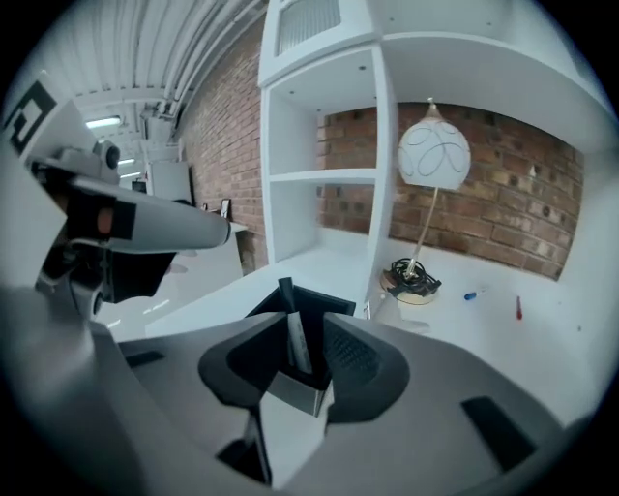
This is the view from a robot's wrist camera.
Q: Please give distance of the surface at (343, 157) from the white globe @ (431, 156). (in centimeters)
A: 40.4 cm
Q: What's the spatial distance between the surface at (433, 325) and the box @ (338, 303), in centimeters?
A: 24.5 cm
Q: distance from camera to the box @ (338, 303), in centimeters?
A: 13.9 cm
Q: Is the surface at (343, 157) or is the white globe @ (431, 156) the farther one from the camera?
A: the surface at (343, 157)
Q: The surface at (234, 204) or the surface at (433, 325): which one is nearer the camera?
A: the surface at (433, 325)
